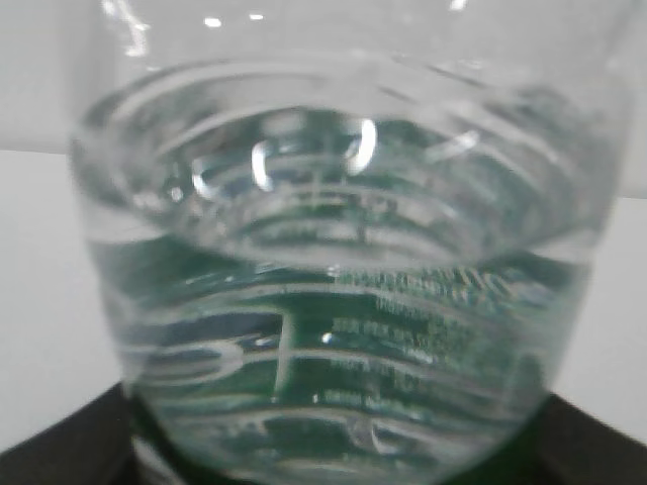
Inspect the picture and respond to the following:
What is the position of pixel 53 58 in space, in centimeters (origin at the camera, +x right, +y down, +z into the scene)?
(-27.9, -17.0, 51.1)

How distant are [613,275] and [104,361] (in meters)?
0.364

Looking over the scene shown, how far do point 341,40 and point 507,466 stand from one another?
0.982ft

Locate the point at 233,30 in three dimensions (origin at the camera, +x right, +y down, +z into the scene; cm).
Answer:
(-5.9, -12.3, 31.7)

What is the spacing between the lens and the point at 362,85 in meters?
0.346

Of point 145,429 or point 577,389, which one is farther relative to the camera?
point 577,389

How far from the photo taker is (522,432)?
0.236 ft

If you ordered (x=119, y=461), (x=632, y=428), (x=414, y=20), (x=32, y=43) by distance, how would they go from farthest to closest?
1. (x=32, y=43)
2. (x=414, y=20)
3. (x=632, y=428)
4. (x=119, y=461)

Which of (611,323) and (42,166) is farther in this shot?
(42,166)

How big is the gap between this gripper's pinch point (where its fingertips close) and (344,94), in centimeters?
25.4

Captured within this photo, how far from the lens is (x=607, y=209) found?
452 millimetres

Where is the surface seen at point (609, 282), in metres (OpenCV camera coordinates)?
(0.211, 0.044, 0.373)

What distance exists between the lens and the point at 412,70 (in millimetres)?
344

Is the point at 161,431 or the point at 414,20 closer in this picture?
the point at 161,431

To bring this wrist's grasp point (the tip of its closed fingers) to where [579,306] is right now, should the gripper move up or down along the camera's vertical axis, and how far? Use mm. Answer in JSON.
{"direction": "down", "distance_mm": 32}

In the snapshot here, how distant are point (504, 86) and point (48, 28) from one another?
1.429 ft

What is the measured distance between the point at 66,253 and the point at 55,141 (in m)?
0.224

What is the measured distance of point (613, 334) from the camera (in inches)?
12.89

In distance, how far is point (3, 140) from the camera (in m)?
0.576

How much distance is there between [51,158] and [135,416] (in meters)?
0.560

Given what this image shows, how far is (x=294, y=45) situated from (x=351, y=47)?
38 millimetres

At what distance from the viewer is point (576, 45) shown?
0.349 m

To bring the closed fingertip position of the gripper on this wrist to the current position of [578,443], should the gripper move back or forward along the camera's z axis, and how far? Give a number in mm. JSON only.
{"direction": "back", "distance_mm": 54}

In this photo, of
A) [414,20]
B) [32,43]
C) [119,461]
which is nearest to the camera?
[119,461]

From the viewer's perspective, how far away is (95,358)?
309 millimetres

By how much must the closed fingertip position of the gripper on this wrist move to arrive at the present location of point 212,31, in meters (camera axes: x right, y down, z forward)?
(-0.070, -0.147, 0.194)

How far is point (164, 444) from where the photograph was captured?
7.8 cm
